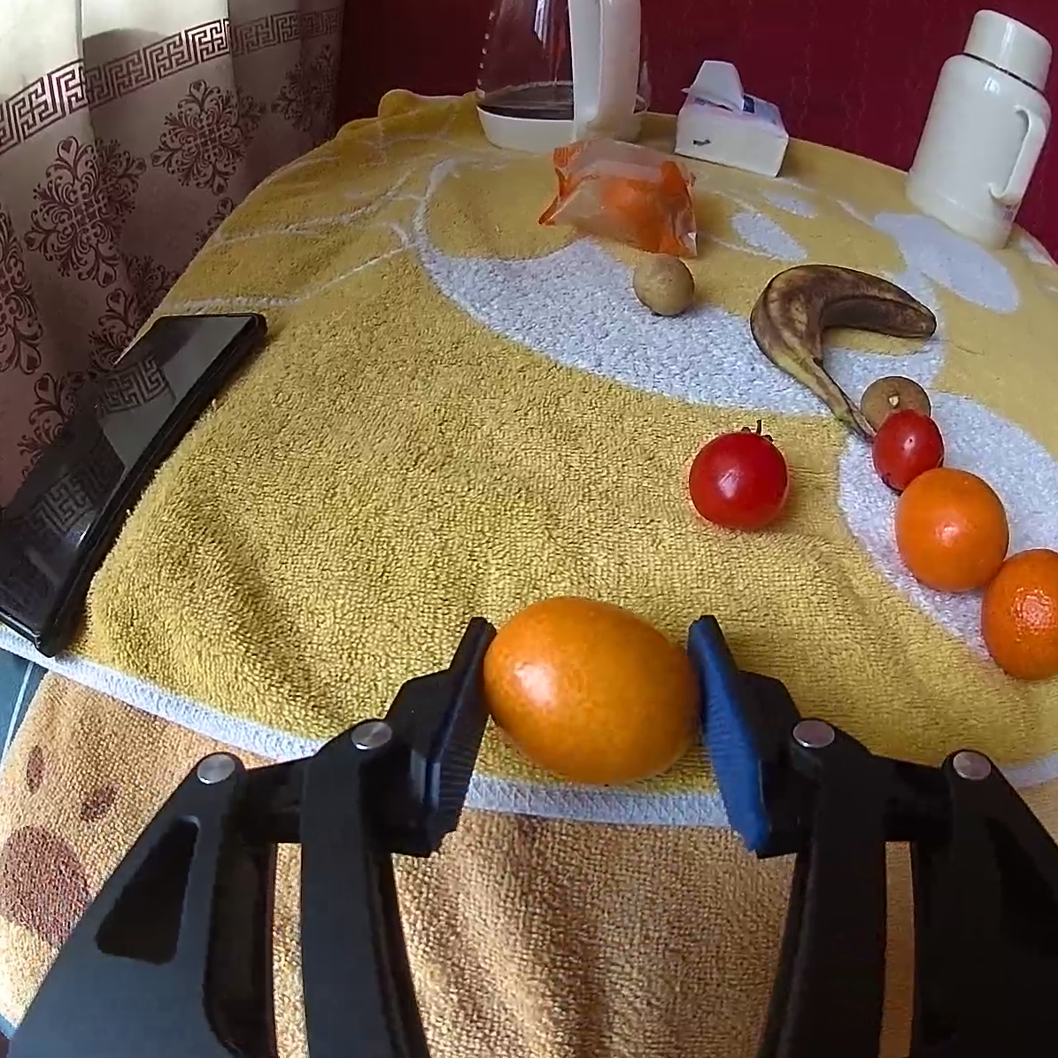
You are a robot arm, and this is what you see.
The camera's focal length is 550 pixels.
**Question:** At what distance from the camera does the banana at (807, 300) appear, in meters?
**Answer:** Maybe 0.208 meters.

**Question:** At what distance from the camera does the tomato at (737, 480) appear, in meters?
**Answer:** Maybe 0.145 meters.

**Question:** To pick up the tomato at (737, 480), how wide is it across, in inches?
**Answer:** My estimate is 1.1 inches.

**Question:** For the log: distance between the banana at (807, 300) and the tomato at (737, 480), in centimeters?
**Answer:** Best guess: 11.3 centimeters.

